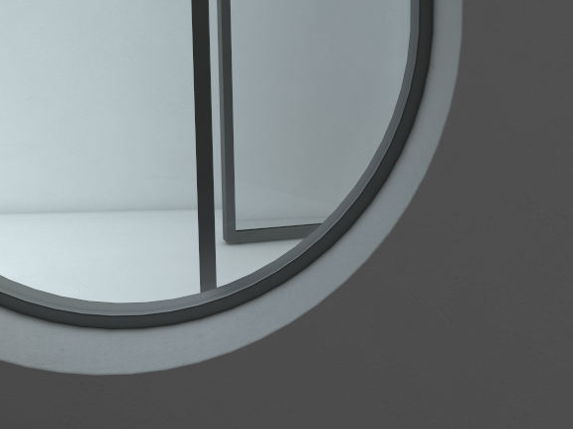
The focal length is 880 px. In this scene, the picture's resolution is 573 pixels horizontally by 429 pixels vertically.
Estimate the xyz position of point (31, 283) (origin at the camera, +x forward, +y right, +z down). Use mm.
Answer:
(20154, -5908, 1591)

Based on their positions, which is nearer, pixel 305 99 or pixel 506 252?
pixel 506 252

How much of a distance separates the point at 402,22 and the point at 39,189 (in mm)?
30545

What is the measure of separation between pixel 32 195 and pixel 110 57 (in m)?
3.94

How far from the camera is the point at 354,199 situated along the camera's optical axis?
2.10m

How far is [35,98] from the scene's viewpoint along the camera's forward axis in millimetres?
21378

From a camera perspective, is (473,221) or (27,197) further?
(27,197)

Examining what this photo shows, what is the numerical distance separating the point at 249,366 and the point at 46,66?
2071 cm

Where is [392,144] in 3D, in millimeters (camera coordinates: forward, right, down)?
(2065, 248, -164)

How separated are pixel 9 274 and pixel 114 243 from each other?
2.55 meters

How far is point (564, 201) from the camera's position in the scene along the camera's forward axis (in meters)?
1.85

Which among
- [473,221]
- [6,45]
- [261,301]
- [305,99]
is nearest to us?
[473,221]

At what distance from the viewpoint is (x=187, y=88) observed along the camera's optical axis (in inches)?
864

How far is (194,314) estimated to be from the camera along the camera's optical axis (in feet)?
6.97

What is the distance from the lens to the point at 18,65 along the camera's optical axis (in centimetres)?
2119

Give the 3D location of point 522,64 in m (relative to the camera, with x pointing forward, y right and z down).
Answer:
(1.78, 0.48, -0.30)

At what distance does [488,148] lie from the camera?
1814 mm

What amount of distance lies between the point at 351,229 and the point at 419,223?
0.27 meters

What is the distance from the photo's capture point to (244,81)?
48.4m

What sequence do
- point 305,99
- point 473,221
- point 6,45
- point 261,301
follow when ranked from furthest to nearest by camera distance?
point 305,99, point 6,45, point 261,301, point 473,221

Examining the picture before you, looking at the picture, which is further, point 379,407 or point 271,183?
point 271,183

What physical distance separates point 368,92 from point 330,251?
47.0 m

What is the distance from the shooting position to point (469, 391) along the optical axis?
192 cm
